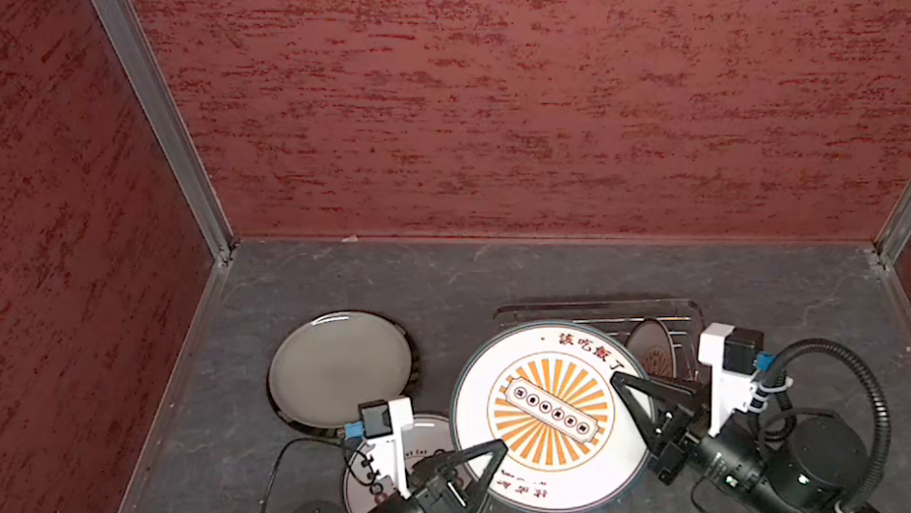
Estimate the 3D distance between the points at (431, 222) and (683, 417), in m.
0.761
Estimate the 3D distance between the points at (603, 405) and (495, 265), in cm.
58.3
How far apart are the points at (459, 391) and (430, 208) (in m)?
0.626
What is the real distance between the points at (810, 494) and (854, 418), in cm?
55.5
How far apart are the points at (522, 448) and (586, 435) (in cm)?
6.5
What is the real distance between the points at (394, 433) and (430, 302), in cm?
54.4
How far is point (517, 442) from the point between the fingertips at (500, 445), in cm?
1.9
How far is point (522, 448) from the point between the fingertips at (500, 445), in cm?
2.3
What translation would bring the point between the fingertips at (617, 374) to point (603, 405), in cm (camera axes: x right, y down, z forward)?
-1.2, 3.1, 0.9
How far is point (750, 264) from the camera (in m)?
1.229
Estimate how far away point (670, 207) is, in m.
1.227
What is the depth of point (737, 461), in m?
0.601
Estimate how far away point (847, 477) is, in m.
0.518
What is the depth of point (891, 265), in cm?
130.1
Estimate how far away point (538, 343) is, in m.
0.658
